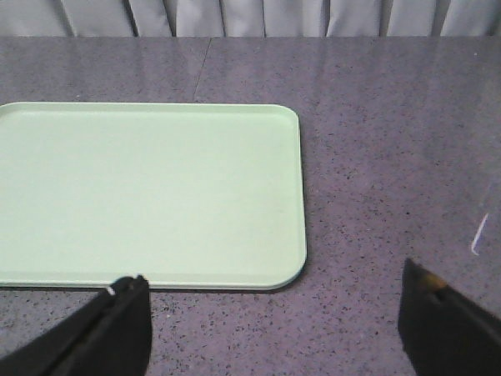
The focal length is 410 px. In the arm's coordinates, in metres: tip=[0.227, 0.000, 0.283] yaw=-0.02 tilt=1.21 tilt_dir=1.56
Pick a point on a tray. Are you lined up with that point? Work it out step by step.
Tray: pixel (180, 195)
Going straight down, the gripper lands: below the image
Gap right in the image ≈ -0.093 m
Gap up in the image ≈ 0.233 m
Image right, in the arm's axes = (cos(yaw), sin(yaw)) = (cos(-0.02), sin(-0.02)) = (1.000, -0.020)
Image up, in the arm's axes = (-sin(yaw), cos(yaw)) = (0.020, 1.000)
Move = gap right × image right + gap up × image up = -0.093 × (1.000, -0.020) + 0.233 × (0.020, 1.000) = (-0.088, 0.235) m
Target = tip + move = (0.227, 0.000) + (-0.088, 0.235) = (0.139, 0.235) m
Distance to move = √((-0.088)² + 0.235²) = 0.251 m
Lined up (within 0.02 m)? 0.251 ≥ 0.02, so no
